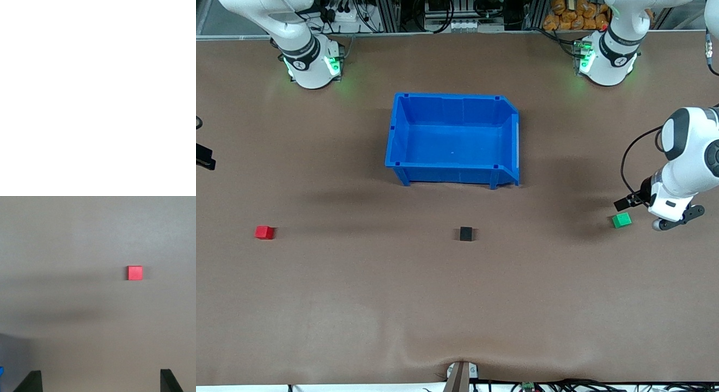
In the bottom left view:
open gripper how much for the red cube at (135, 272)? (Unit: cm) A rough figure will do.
Something like 4 centimetres.
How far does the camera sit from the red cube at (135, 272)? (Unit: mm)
It's roughly 512 millimetres from the lens.
